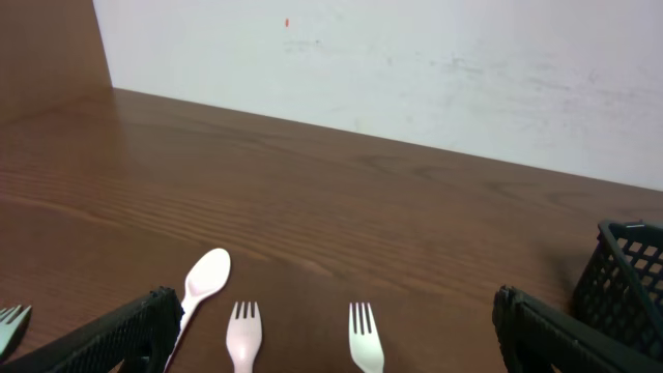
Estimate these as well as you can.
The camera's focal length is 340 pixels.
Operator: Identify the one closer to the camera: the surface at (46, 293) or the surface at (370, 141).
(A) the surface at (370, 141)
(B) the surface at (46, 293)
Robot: B
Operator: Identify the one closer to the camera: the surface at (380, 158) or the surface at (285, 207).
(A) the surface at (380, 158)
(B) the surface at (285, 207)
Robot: B
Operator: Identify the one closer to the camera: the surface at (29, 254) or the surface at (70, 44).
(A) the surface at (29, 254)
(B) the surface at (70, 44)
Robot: A
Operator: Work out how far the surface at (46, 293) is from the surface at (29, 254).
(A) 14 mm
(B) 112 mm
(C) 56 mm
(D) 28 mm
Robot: C
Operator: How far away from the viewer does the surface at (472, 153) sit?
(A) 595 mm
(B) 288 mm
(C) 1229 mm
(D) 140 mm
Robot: A
